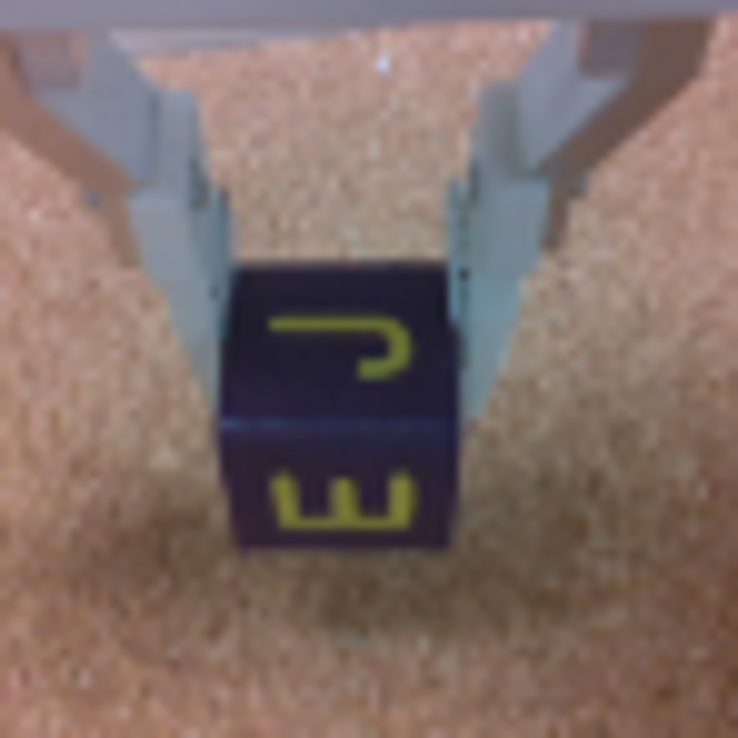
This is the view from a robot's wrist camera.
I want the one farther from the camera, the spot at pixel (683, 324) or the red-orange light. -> Red-orange light not found
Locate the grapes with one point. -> Not visible
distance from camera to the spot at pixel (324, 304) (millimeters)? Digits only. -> 168
